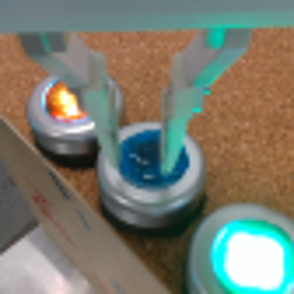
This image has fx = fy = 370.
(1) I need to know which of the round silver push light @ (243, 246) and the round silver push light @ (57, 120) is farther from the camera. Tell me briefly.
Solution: The round silver push light @ (57, 120) is deeper.
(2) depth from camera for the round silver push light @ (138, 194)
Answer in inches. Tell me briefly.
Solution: About 8.2 in from the camera.
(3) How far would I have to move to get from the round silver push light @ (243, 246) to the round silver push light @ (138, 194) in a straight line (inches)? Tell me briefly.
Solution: About 2.5 in apart.
